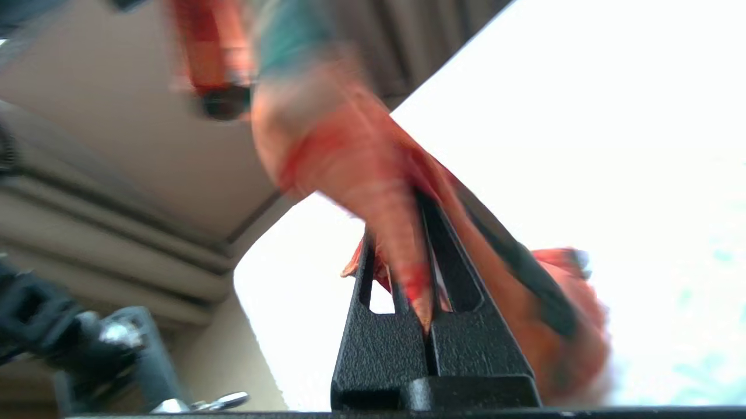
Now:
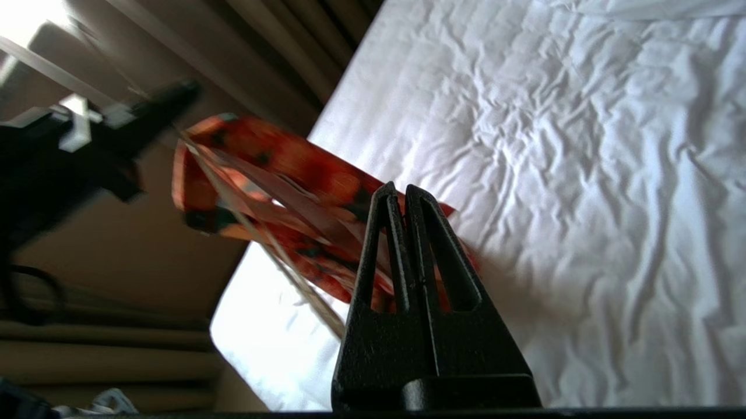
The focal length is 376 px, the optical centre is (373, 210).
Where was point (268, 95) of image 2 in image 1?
[358, 43]
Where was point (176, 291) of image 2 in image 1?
[207, 209]
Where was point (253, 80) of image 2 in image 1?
[348, 22]
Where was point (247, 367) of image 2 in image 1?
[268, 322]
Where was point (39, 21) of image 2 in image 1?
out of view
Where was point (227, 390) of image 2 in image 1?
[226, 317]
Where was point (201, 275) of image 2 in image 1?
[235, 201]
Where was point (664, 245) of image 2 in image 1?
out of view
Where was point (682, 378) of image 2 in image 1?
out of view
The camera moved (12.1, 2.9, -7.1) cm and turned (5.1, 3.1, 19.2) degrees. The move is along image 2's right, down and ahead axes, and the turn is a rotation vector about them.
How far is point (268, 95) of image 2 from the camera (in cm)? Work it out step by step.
In image 1: (358, 43)
Lens distortion: small
Corrected for the turn = (358, 43) rotated by (-5.1, -3.1, -19.2) degrees = (291, 97)
Parallax in x = 291 − 268 = 23 px
Pixels from centre = 291 − 373 = -82 px
Depth = (focal length × move right − pixels from centre × move ahead) / parallax = (376 × 12.1 − (-82) × (-7.1)) / 23 = (4549.6 − 582.2) / 23 = 3967.4 / 23 = 172.5 cm
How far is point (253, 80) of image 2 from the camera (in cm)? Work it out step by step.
In image 1: (348, 22)
Lens distortion: small
Corrected for the turn = (348, 22) rotated by (-5.1, -3.1, -19.2) degrees = (276, 81)
Parallax in x = 276 − 253 = 23 px
Pixels from centre = 276 − 373 = -97 px
Depth = (focal length × move right − pixels from centre × move ahead) / parallax = (376 × 12.1 − (-97) × (-7.1)) / 23 = (4549.6 − 688.7) / 23 = 3860.9 / 23 = 167.9 cm
